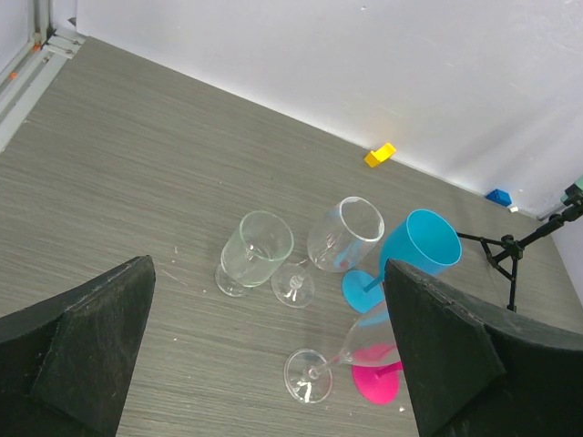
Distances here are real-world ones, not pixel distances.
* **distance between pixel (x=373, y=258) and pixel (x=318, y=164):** 204 millimetres
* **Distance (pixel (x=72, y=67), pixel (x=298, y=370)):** 572 millimetres
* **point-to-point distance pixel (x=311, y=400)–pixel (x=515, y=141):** 695 millimetres
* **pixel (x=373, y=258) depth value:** 666 millimetres
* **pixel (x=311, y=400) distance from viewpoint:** 480 millimetres
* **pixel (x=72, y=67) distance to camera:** 609 millimetres
